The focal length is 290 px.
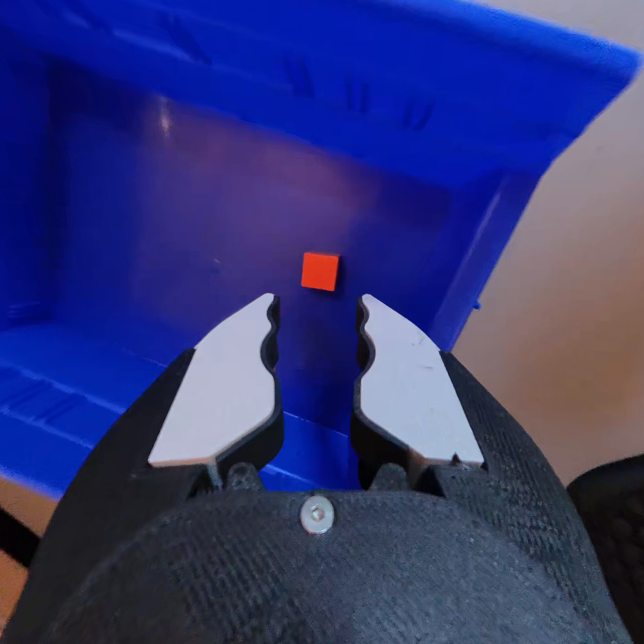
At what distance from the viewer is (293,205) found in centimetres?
18.0

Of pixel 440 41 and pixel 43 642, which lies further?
pixel 440 41

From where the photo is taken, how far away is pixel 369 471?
17.9cm

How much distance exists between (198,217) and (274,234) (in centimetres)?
5.3

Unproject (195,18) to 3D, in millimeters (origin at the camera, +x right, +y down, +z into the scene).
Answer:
(-42, -100, 93)

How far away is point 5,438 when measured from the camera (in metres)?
0.15

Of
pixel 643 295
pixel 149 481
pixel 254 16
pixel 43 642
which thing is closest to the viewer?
pixel 43 642

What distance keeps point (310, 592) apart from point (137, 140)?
0.789ft

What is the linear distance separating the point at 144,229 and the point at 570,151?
26.2cm

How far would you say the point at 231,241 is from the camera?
19.2 cm

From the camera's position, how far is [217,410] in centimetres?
7.3

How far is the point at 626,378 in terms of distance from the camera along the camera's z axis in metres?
0.18

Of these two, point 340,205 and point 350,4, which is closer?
point 350,4

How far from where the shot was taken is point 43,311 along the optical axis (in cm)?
22.5

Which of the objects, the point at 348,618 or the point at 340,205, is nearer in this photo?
the point at 348,618

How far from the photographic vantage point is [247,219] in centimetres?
18.6

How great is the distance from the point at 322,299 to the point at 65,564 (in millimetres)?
163

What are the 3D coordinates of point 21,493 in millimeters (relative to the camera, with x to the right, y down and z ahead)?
(-317, 180, 301)

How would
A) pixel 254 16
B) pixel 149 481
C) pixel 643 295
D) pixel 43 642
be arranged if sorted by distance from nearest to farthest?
1. pixel 43 642
2. pixel 149 481
3. pixel 254 16
4. pixel 643 295

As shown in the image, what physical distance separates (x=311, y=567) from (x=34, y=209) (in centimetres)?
27.6

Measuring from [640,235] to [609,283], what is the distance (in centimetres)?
2.8

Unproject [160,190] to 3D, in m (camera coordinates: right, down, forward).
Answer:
(-0.108, -0.088, 0.189)

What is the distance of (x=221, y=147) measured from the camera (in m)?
0.18
